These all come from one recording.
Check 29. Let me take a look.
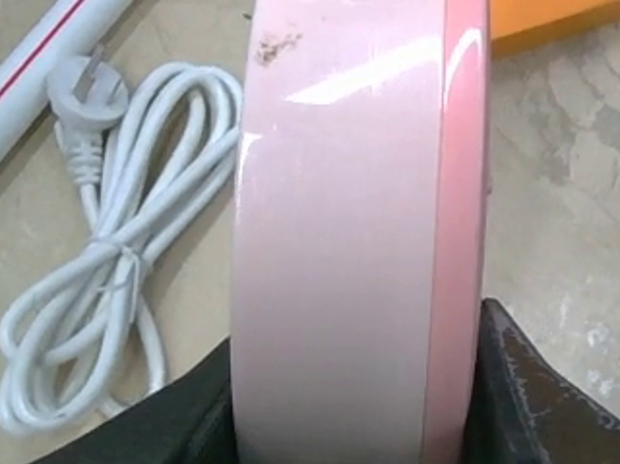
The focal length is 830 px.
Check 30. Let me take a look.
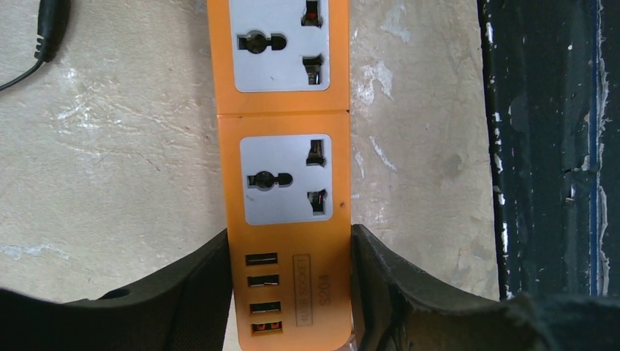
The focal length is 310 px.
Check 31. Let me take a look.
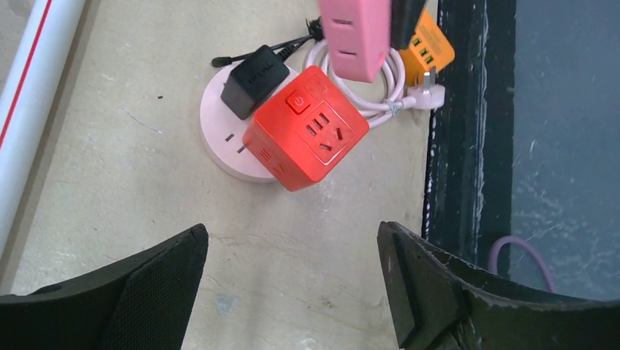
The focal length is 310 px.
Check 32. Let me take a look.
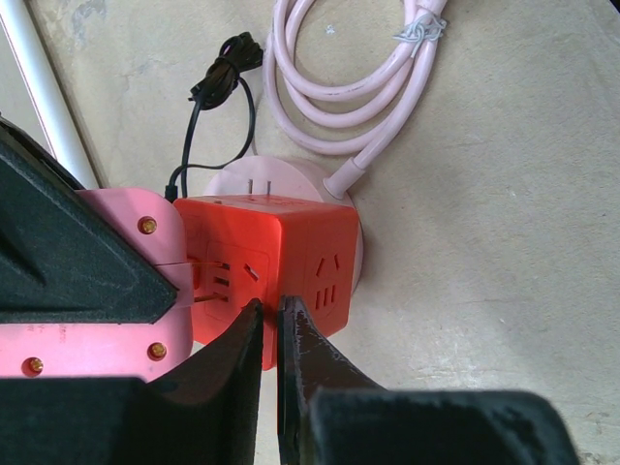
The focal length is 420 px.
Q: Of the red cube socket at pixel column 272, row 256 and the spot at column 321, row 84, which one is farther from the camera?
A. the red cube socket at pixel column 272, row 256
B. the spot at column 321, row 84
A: B. the spot at column 321, row 84
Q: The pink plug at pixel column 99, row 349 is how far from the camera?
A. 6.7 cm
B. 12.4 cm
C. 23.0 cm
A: B. 12.4 cm
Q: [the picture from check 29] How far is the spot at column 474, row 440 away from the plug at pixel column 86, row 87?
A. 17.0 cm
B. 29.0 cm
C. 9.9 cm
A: B. 29.0 cm
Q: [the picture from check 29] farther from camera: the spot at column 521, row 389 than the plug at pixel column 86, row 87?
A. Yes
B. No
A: B. No
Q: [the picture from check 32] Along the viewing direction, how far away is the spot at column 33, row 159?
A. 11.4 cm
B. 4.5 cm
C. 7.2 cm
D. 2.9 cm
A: A. 11.4 cm
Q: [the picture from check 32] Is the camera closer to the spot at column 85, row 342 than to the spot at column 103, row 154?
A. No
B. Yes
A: B. Yes
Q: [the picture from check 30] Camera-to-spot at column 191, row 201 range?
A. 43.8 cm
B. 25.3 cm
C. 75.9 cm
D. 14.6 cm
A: D. 14.6 cm
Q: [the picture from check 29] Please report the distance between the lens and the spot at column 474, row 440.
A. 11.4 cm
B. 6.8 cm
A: A. 11.4 cm
